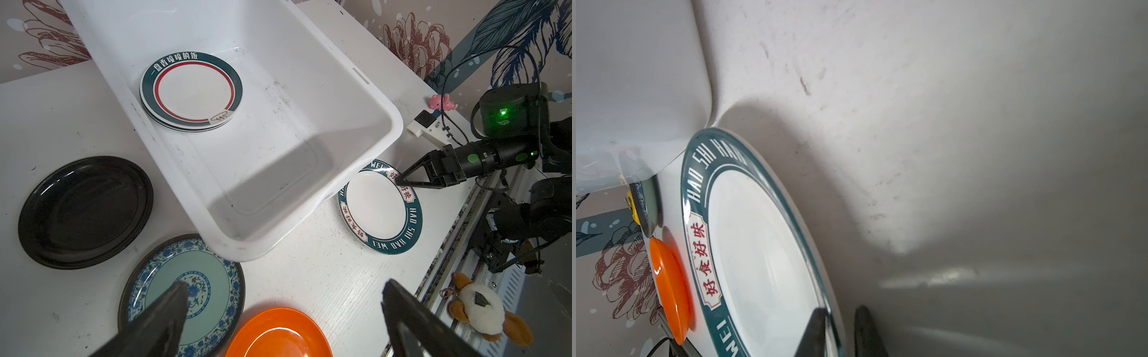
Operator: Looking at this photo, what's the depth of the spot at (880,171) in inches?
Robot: ~2.9 inches.
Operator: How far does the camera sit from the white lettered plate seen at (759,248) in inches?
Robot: ~5.1 inches.
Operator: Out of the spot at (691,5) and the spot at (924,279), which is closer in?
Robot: The spot at (924,279).
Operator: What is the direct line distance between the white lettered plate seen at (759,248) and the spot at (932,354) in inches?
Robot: ~3.8 inches.
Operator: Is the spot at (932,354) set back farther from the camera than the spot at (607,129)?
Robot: No.
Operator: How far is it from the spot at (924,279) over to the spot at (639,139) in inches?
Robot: ~6.2 inches.
